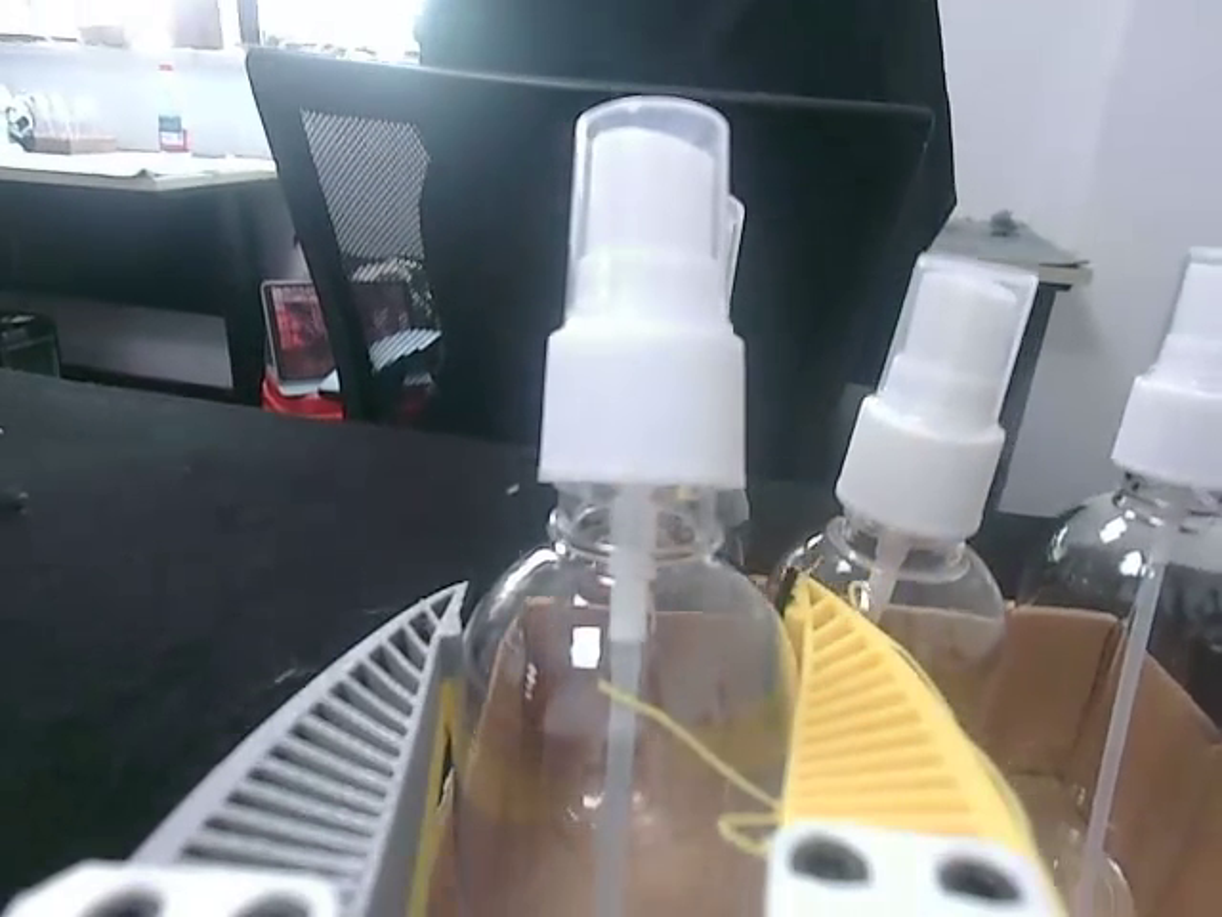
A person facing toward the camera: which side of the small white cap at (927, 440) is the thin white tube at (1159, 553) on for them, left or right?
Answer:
left
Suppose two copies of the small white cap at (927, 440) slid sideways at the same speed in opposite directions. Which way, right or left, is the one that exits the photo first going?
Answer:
right
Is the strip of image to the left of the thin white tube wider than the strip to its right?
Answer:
yes
